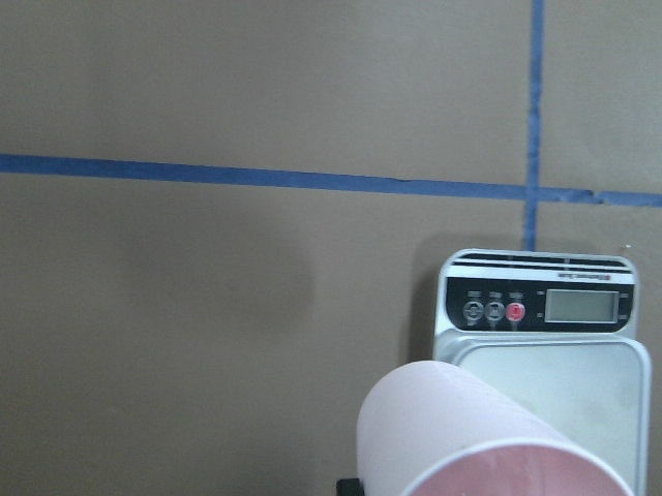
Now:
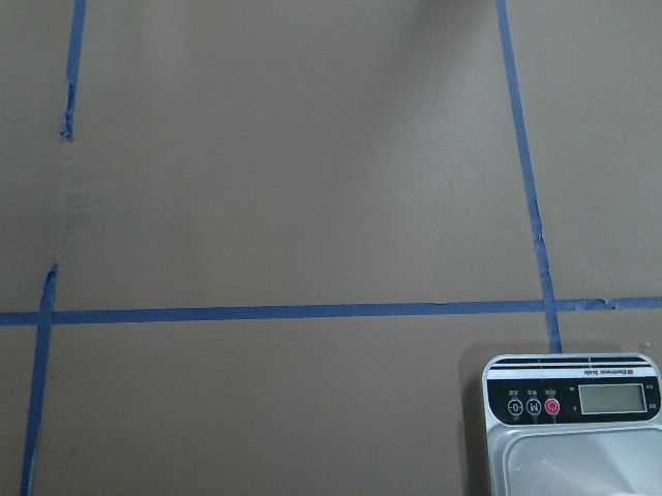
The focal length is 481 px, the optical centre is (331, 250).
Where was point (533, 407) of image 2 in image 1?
[493, 312]
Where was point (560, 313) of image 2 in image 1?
[541, 203]
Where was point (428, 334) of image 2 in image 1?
[383, 217]
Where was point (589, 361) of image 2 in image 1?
[565, 262]
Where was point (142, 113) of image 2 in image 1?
out of view
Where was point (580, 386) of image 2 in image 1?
[550, 291]
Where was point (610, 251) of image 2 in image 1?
[612, 134]
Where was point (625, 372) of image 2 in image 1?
[601, 278]
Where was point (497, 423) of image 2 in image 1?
[449, 327]
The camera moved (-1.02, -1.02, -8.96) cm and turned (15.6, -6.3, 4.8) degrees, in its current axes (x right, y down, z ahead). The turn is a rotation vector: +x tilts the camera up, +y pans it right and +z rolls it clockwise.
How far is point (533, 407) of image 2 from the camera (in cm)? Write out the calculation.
In image 1: (493, 312)
Lens distortion: small
Corrected for the turn = (493, 312) rotated by (-15.6, 6.3, -4.8) degrees = (581, 442)
Shift in x = 581 - 533 = 48 px
Pixels from centre = 581 - 331 = 250 px
Depth = (focal length * move right - pixels from centre * move ahead) / shift = (481 * (-1.02) - 250 * (-8.96)) / 48 = (-490.62 - (-2240)) / 48 = 1749.38 / 48 = 36.4 cm
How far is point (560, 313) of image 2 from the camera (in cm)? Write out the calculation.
In image 1: (541, 203)
Lens distortion: small
Corrected for the turn = (541, 203) rotated by (-15.6, 6.3, -4.8) degrees = (610, 315)
Shift in x = 610 - 560 = 50 px
Pixels from centre = 610 - 331 = 279 px
Depth = (focal length * move right - pixels from centre * move ahead) / shift = (481 * (-1.02) - 279 * (-8.96)) / 50 = (-490.62 - (-2499.84)) / 50 = 2009.22 / 50 = 40.2 cm
